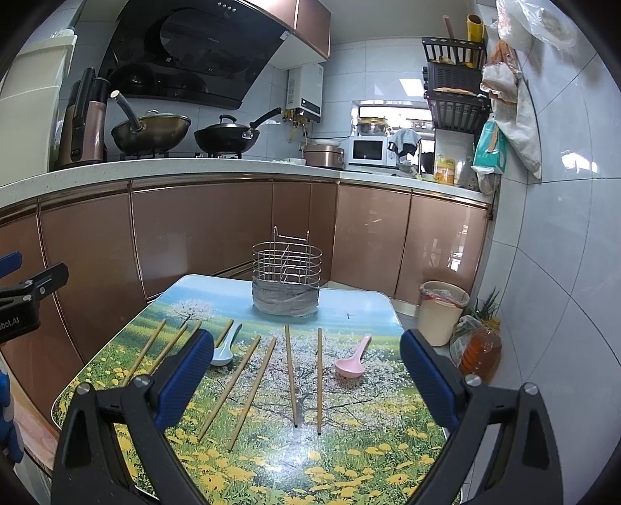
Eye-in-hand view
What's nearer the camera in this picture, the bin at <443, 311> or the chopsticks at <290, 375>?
The chopsticks are the nearer one.
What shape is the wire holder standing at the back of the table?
It is roughly cylindrical, with an open top.
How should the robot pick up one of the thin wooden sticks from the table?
Grip it gently across its middle.
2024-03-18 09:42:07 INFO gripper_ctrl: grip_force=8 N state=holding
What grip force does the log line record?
8 N
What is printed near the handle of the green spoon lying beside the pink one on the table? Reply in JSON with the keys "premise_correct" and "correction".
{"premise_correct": false, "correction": "There is no green spoon on the table; the spoon other than the pink one is light blue."}
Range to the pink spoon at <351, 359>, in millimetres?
Approximately 373 mm.
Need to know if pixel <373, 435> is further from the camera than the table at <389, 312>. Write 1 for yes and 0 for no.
0
